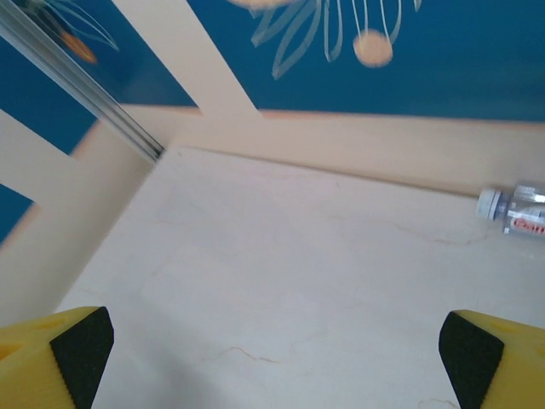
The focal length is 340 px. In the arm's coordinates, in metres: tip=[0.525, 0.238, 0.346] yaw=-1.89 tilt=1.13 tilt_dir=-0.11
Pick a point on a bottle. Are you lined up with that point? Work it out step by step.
Bottle: at (521, 208)
Going straight down, the gripper lands: below the picture
Gap right in the picture ≈ 0.154 m
Gap up in the picture ≈ 0.166 m
Picture right, in the arm's axes = (cos(yaw), sin(yaw)) = (cos(-1.89), sin(-1.89)) = (-0.314, -0.949)
Picture up, in the arm's axes = (-sin(yaw), cos(yaw)) = (0.949, -0.314)
Move = gap right * picture right + gap up * picture up = 0.154 * (-0.314, -0.949) + 0.166 * (0.949, -0.314) = (0.109, -0.198) m
New position = tip + move = (0.525, 0.238) + (0.109, -0.198) = (0.634, 0.040) m
Distance to move = sqrt(0.109^2 + (-0.198)^2) = 0.226 m
Lined up (within 0.02 m)? 0.226 >= 0.02, so no
